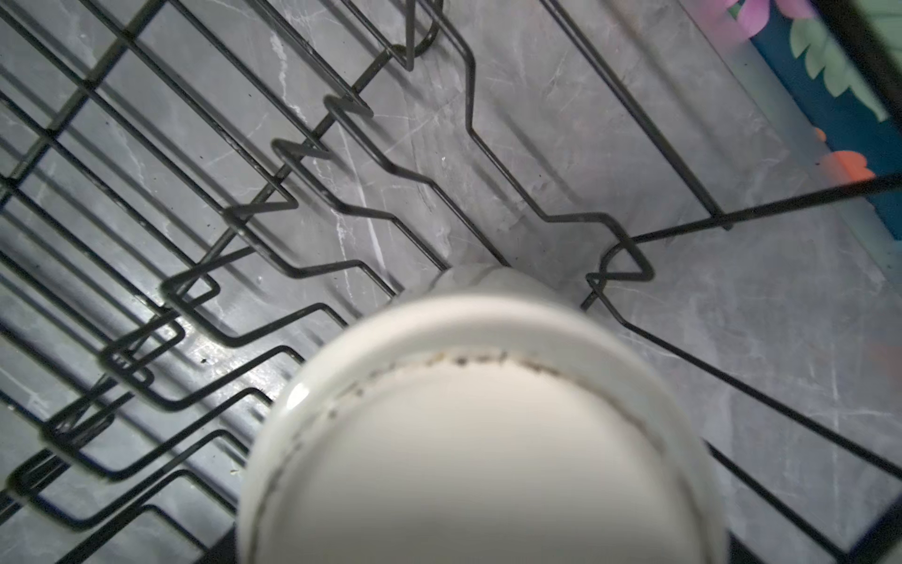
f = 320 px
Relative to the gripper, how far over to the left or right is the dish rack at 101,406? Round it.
left 19 cm

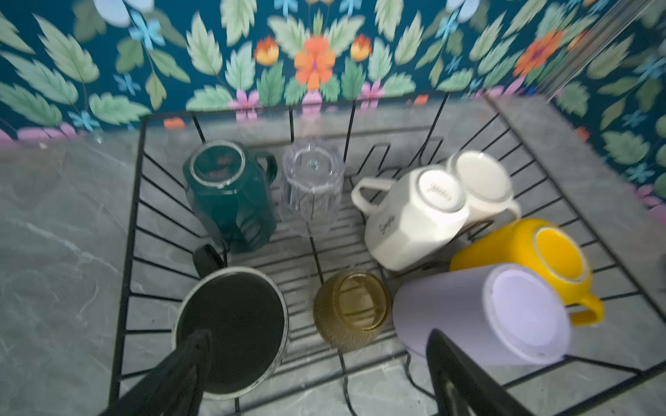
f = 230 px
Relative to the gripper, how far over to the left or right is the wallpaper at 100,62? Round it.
left 30 cm

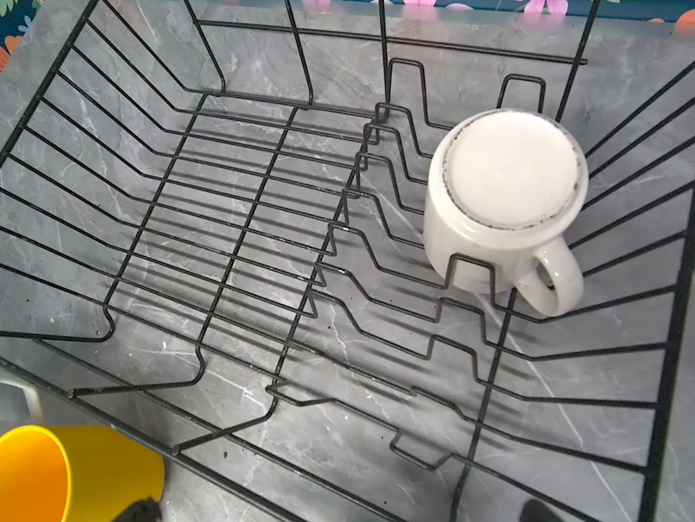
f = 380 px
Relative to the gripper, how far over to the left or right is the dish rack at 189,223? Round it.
left 14 cm

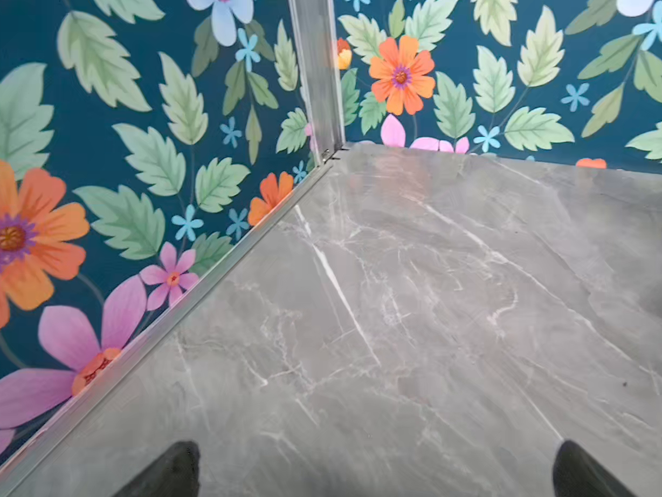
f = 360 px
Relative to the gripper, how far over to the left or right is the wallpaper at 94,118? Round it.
left 20 cm

